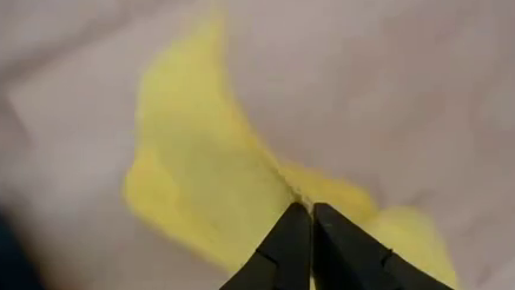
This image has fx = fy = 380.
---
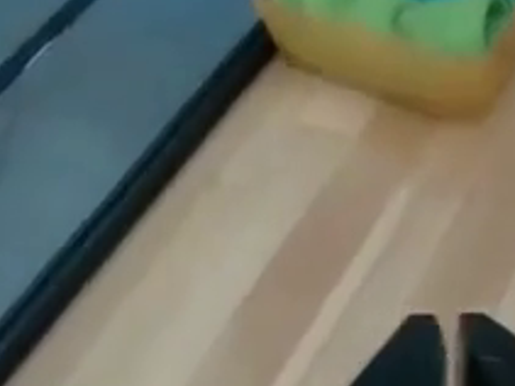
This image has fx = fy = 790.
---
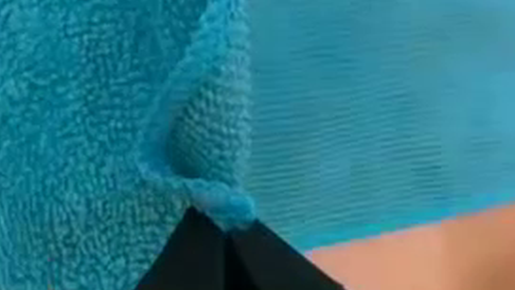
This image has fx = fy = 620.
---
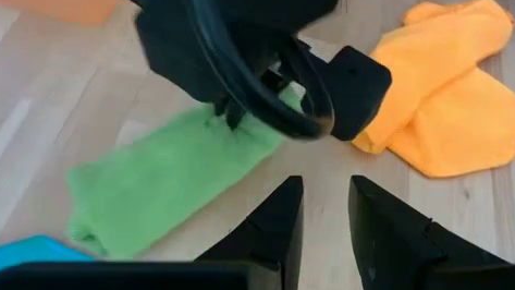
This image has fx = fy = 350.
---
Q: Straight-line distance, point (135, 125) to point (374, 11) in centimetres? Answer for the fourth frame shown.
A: about 31.7 cm
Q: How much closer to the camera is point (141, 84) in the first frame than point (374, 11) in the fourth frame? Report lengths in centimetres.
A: 13.3 cm
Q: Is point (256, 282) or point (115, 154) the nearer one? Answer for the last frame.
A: point (256, 282)
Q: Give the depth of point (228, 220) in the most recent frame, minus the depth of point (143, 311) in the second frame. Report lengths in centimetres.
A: -18.8 cm
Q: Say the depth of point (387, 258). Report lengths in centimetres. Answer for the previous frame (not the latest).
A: about 19.2 cm
